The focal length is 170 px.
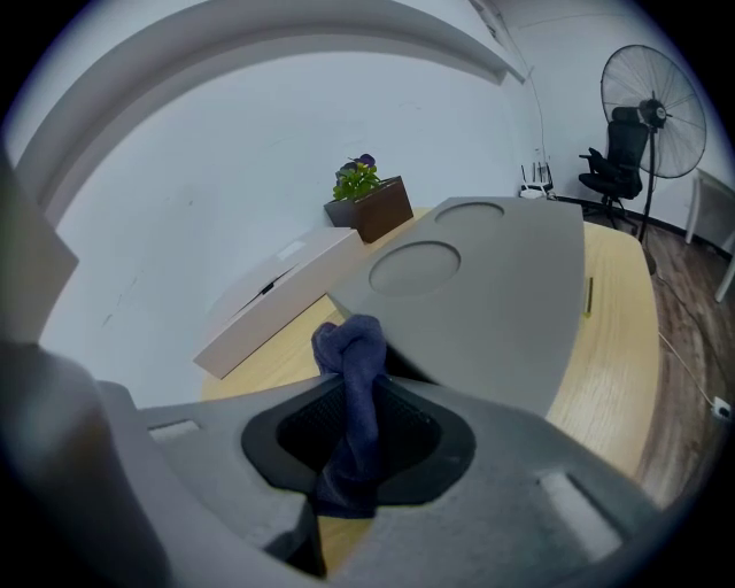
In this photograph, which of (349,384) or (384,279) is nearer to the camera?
(349,384)

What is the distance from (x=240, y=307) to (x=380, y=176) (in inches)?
21.15

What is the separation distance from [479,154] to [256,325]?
4.036ft

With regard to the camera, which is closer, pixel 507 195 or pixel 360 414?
pixel 360 414

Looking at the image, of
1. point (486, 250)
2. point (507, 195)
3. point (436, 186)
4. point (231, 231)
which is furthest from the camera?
point (507, 195)

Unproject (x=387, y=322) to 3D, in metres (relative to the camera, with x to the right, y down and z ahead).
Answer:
(0.015, 0.020, 0.108)

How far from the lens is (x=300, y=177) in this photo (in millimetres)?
392

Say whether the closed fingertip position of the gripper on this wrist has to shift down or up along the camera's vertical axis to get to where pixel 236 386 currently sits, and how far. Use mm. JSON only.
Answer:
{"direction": "down", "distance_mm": 76}

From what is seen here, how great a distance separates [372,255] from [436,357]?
0.444 feet

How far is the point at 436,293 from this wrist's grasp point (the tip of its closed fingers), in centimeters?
7.6

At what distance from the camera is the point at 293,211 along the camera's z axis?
0.417 m

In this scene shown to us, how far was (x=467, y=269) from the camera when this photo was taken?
11.4 cm

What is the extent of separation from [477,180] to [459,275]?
1.032 meters

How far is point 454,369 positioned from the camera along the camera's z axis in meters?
0.070

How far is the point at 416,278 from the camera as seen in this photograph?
13.2 centimetres

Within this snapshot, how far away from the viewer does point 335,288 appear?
16.7 centimetres

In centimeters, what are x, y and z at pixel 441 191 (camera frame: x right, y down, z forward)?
(33.2, -43.1, 64.8)

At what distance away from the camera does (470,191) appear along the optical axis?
74.6 cm

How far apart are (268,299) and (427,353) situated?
0.216 metres

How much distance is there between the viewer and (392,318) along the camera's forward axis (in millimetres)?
109

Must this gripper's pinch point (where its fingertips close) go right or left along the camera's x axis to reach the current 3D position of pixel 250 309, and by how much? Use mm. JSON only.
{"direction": "left", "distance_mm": 147}

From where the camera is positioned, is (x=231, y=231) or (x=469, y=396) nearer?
(x=469, y=396)

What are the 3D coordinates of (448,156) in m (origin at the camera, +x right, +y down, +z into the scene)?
(0.371, -0.593, 0.605)

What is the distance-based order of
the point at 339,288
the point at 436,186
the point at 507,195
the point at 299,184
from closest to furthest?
the point at 339,288
the point at 299,184
the point at 436,186
the point at 507,195

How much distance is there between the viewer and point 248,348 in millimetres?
222

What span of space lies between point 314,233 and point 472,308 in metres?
0.356

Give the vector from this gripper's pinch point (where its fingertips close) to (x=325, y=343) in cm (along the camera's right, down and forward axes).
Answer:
(-1.8, -1.9, 0.0)
